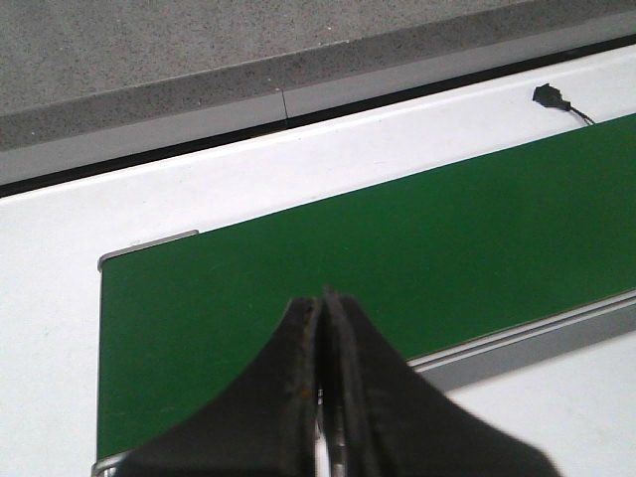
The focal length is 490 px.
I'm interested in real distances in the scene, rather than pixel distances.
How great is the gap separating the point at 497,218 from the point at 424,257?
0.216ft

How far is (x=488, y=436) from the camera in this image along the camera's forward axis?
63 millimetres

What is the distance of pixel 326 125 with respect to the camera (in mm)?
567

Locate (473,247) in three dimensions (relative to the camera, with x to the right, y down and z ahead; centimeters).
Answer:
(11.1, 2.3, 35.1)

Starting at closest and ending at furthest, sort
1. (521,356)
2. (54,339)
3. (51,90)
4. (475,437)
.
1. (475,437)
2. (521,356)
3. (54,339)
4. (51,90)

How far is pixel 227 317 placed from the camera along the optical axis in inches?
13.22

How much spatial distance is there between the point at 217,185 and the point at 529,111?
35.2 cm

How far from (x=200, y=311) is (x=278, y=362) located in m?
0.269

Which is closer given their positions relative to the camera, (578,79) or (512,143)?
(512,143)

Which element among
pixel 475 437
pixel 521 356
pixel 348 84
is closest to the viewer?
pixel 475 437

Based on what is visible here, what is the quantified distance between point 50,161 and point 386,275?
0.400 m

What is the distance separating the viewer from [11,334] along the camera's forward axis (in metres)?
0.420

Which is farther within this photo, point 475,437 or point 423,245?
point 423,245

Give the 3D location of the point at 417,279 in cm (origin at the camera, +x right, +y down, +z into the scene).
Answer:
(6.9, 4.4, 33.8)

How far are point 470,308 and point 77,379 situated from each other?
30.6 centimetres

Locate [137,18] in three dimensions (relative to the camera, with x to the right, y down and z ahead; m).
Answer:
(-0.214, -0.233, 0.579)

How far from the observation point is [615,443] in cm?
31.7

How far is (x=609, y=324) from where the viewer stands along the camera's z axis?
0.353 metres

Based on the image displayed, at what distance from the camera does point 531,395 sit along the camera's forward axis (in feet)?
1.127

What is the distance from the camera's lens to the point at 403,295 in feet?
1.087

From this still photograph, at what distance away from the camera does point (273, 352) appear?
0.294 feet

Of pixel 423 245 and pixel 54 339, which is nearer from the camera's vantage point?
pixel 423 245

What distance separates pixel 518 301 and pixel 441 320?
0.052 m
